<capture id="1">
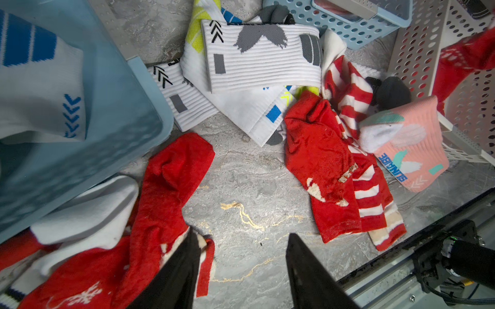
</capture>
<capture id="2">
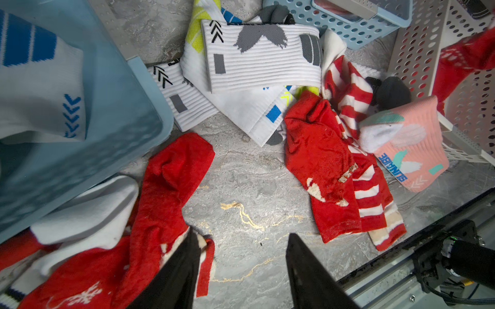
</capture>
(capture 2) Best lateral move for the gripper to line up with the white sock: left.
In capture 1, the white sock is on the left.
